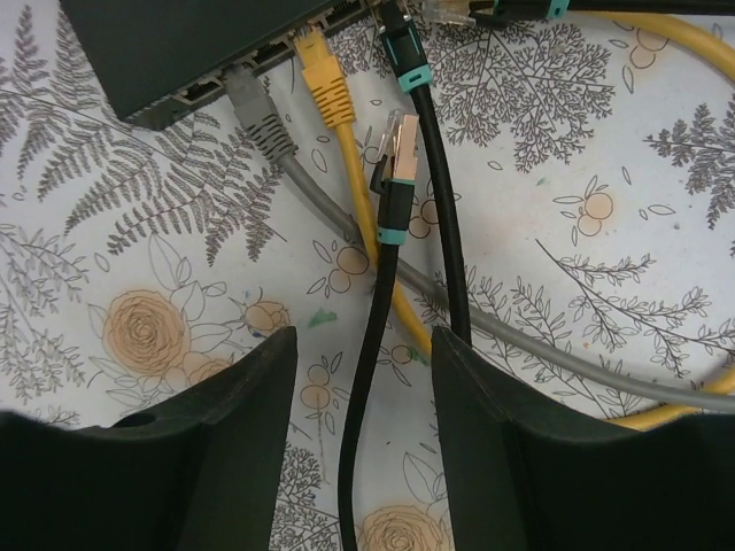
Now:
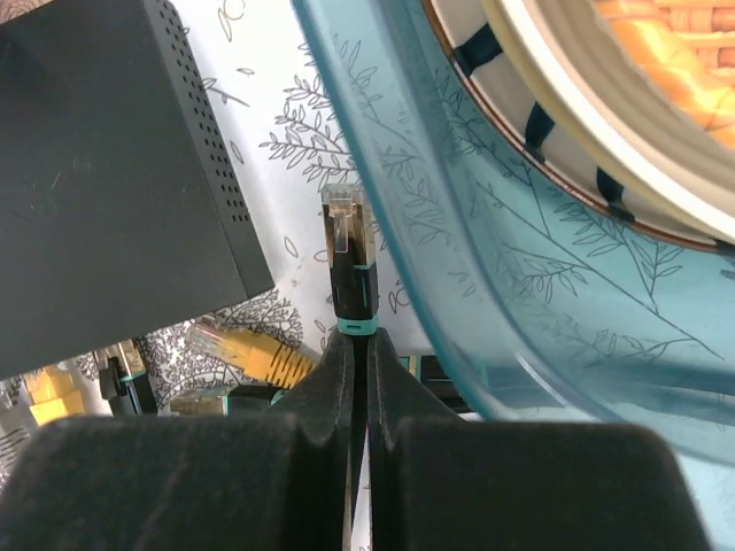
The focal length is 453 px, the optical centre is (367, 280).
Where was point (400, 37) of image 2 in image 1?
out of view
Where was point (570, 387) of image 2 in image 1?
out of view
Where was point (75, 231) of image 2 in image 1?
out of view
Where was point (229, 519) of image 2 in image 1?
on the gripper
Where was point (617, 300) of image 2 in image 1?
out of view
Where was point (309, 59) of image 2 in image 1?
out of view
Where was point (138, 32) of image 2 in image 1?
out of view
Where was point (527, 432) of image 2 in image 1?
on the gripper
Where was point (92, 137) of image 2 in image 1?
out of view
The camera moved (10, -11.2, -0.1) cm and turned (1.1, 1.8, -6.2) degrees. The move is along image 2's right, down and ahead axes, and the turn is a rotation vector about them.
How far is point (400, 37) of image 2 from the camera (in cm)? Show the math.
Match in image 1: out of view, so can't triangulate
Estimated depth ≈ 14.2 cm
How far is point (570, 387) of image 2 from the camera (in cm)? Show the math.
Match in image 1: out of view, so can't triangulate
Estimated depth ≈ 15.0 cm
